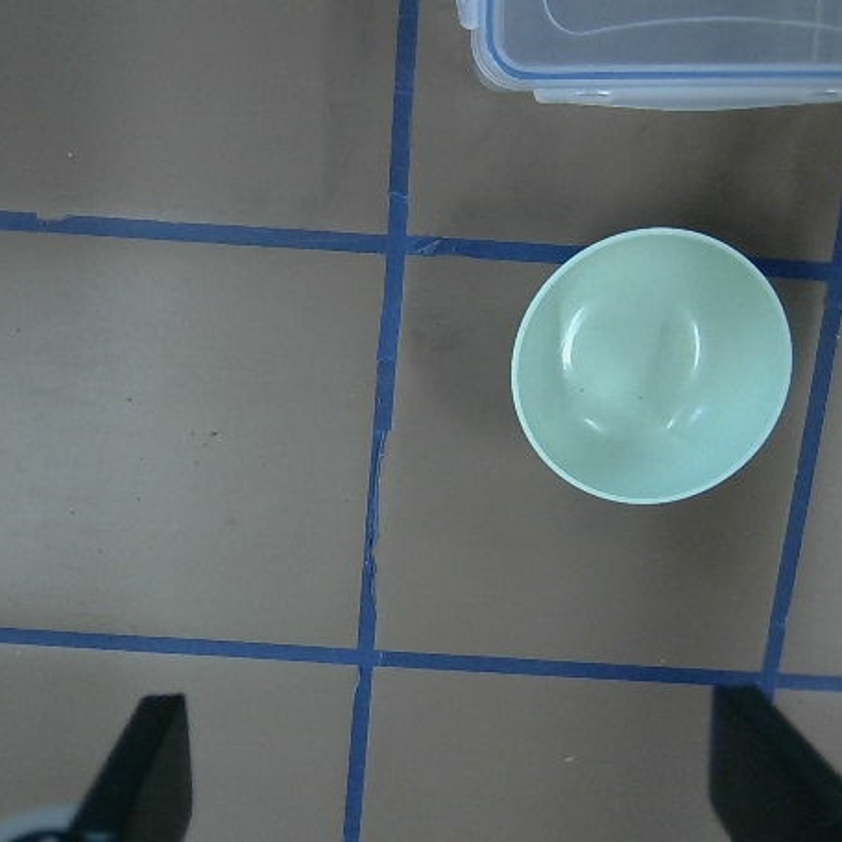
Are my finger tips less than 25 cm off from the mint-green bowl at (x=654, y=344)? Nope.
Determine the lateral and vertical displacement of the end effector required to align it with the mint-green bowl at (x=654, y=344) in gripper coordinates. 13.5 cm to the right; 5.3 cm up.
